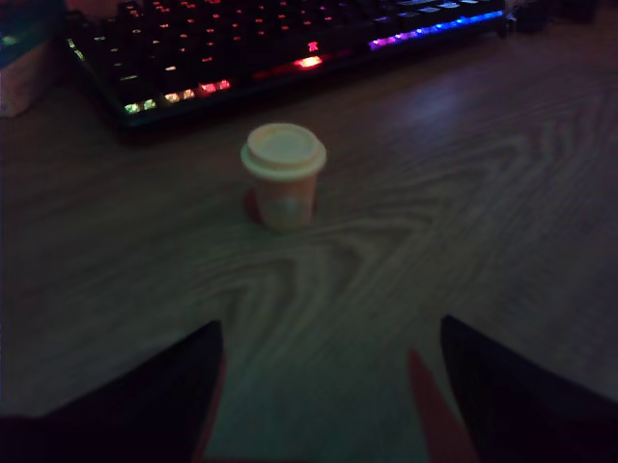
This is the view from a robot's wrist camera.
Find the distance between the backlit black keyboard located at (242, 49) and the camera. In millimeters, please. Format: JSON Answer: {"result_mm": 282}
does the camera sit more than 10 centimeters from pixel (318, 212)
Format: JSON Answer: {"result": true}
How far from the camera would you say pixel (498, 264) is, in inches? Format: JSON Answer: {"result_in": 7.6}
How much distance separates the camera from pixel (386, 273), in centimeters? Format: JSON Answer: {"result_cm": 18.7}
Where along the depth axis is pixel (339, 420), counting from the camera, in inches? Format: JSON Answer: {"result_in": 5.5}
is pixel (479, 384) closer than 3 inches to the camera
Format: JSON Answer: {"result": false}
